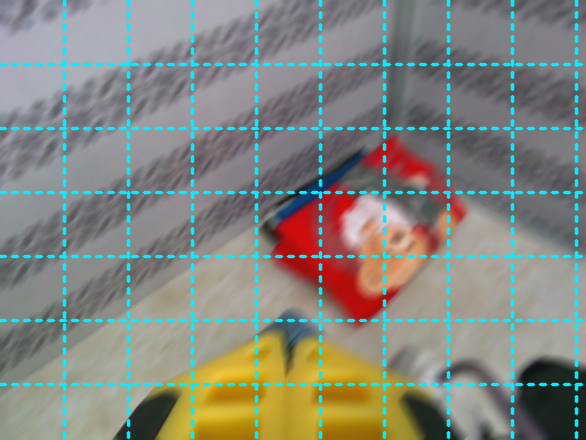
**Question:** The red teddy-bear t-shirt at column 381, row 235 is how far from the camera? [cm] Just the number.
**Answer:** 57.4

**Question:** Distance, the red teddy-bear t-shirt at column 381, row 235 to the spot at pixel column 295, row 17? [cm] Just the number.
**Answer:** 35.9

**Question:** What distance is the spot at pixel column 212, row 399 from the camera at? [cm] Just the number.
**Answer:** 6.7

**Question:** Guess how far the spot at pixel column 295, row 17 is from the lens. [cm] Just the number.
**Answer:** 54.1

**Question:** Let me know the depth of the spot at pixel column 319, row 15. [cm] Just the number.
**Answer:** 56.5

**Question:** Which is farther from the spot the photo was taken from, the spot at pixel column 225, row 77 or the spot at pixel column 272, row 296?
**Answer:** spot at pixel column 272, row 296

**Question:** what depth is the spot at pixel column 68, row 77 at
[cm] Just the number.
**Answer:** 40.0

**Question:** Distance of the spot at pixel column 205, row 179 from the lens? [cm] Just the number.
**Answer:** 59.8

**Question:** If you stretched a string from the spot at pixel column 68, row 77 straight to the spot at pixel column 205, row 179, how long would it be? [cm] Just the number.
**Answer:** 24.5

